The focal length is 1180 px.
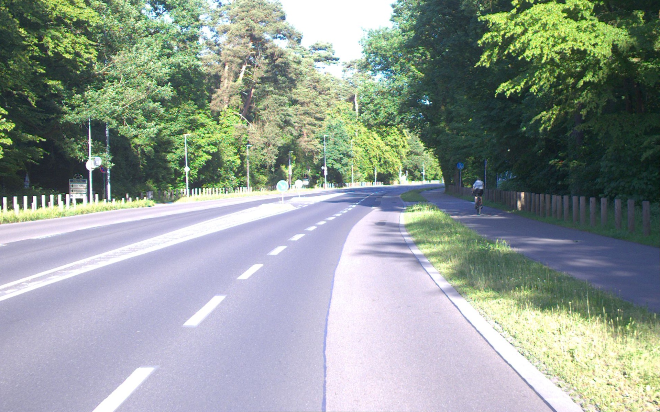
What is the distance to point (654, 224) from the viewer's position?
2711cm

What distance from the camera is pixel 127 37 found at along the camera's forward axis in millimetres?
73645

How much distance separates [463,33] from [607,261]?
1602 inches

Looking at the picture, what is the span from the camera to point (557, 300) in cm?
1403

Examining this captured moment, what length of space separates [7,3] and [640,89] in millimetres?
29771

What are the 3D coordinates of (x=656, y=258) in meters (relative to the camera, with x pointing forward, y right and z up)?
(20.99, 5.85, -1.00)

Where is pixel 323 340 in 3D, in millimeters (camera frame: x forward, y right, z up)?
(10916, -41, -1274)

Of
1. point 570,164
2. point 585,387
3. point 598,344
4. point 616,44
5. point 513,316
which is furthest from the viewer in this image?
point 570,164

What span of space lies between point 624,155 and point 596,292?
24.3m

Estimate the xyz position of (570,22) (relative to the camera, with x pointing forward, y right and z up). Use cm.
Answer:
(3461, 714, 524)

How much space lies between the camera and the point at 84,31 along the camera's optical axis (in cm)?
6323

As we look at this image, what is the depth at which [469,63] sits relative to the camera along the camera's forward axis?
57.0 m

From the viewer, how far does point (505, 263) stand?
1885cm

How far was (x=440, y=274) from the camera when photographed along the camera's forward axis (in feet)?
62.3

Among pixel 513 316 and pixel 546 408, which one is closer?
pixel 546 408

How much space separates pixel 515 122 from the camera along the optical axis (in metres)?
54.8

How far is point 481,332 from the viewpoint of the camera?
11.9 metres

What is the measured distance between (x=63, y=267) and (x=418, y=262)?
6.45 m

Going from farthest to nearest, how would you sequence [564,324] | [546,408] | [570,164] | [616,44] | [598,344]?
[570,164], [616,44], [564,324], [598,344], [546,408]

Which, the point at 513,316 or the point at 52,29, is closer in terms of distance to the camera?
the point at 513,316

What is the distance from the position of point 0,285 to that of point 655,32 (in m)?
24.1

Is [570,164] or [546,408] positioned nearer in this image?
[546,408]

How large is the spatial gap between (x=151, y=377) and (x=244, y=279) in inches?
334
